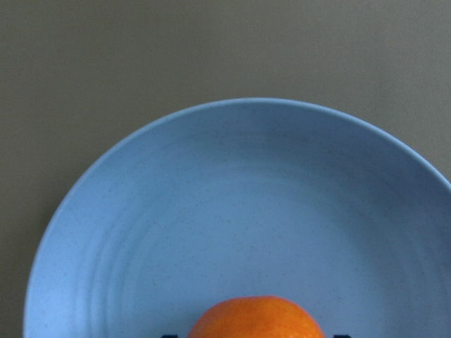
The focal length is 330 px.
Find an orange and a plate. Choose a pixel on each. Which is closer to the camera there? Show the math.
Orange: at (258, 316), depth: about 13.8 cm
Plate: at (287, 198), depth: about 17.4 cm
Comparison: 13.8 < 17.4
Closer: orange
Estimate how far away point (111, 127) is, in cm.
19.1
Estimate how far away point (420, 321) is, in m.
0.162
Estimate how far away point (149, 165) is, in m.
0.168
